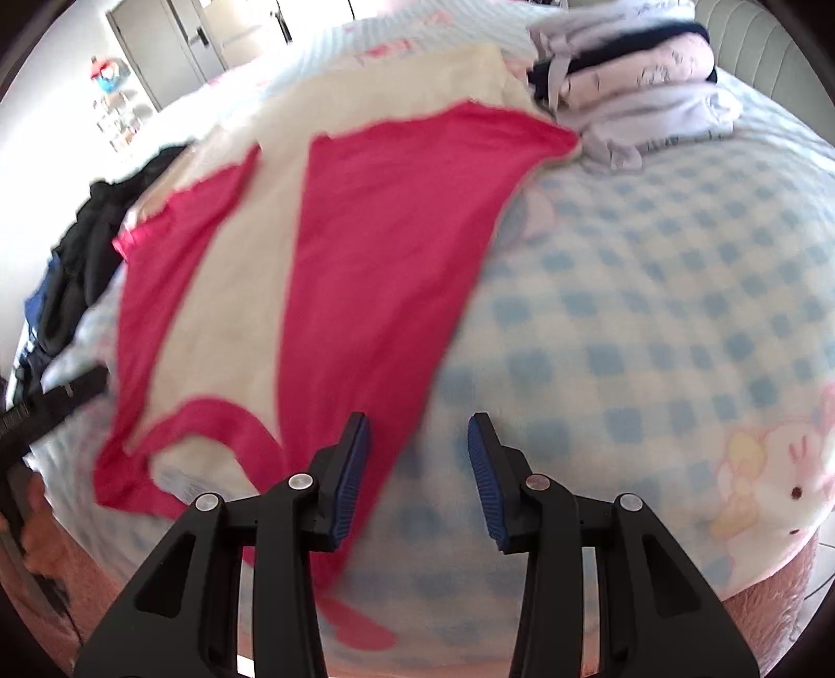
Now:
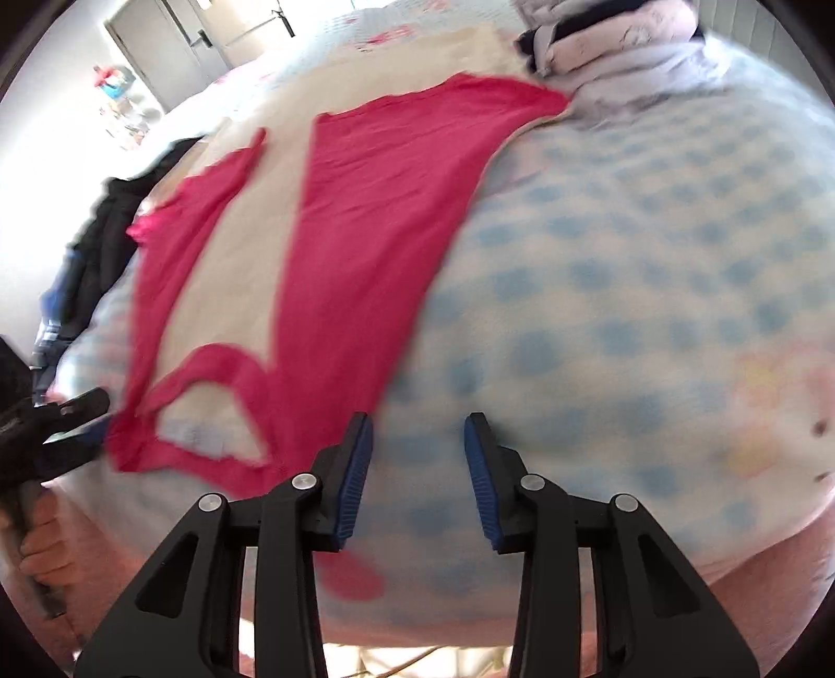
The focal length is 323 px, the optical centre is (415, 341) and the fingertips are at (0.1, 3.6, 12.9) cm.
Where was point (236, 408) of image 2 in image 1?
[237, 469]
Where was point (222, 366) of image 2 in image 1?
[220, 424]
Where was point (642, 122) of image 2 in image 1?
[651, 171]
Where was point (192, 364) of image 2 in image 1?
[186, 413]
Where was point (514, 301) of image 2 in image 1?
[524, 383]
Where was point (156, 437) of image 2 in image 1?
[149, 481]
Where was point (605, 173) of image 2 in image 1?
[615, 231]
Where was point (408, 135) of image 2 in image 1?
[411, 168]
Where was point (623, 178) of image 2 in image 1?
[633, 238]
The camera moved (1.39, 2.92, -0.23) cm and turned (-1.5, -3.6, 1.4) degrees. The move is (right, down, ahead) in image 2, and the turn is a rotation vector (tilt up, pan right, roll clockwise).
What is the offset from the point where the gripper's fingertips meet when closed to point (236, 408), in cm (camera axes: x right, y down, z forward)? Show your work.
In image 1: (237, 469)
Lens distortion: too large to triangulate
Depth by eye ~ 15.8 cm
Right of the camera ~ -10.0 cm
Down from the camera ~ 3.8 cm
From the fingertips = (right, down, depth) - fingertips = (-10.0, 3.8, 15.8) - (0.1, 3.6, 12.9) = (-10.1, 0.2, 2.9) cm
If I closed now, would that point be between the fingertips? no
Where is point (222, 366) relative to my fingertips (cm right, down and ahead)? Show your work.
In image 1: (220, 424)
Lens distortion: too large to triangulate
Depth by eye ~ 17.2 cm
Right of the camera ~ -11.9 cm
Down from the camera ~ 1.5 cm
From the fingertips = (right, down, depth) - fingertips = (-11.9, 1.5, 17.2) - (0.1, 3.6, 12.9) = (-12.0, -2.1, 4.3) cm
If I closed now, would that point be between the fingertips? no
